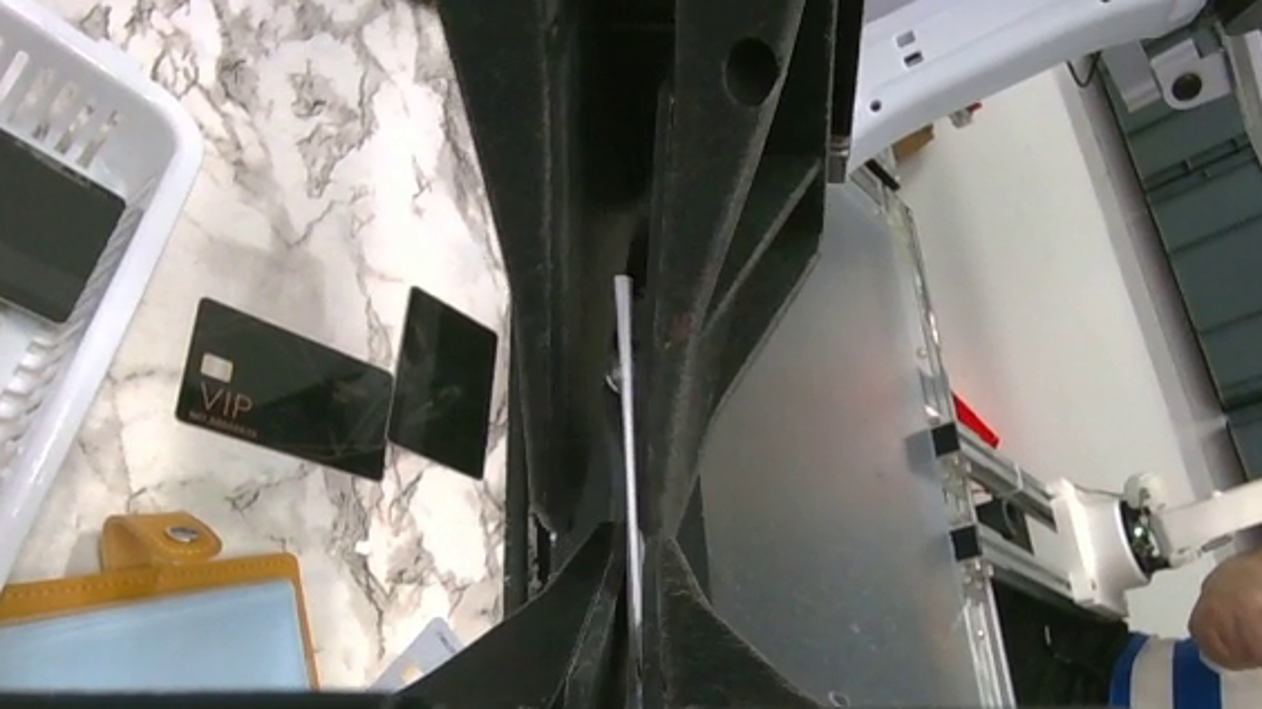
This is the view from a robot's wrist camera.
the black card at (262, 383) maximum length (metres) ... 0.08
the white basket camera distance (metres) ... 0.28
